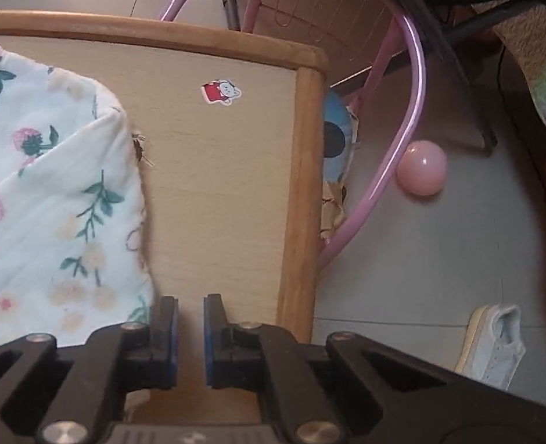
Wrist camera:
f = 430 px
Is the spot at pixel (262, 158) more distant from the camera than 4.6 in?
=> Yes.
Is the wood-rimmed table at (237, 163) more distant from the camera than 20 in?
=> No.
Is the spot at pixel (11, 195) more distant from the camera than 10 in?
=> No.
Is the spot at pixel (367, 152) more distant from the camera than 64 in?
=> No.
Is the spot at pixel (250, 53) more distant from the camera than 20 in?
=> No.
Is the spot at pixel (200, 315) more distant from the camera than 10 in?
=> No.
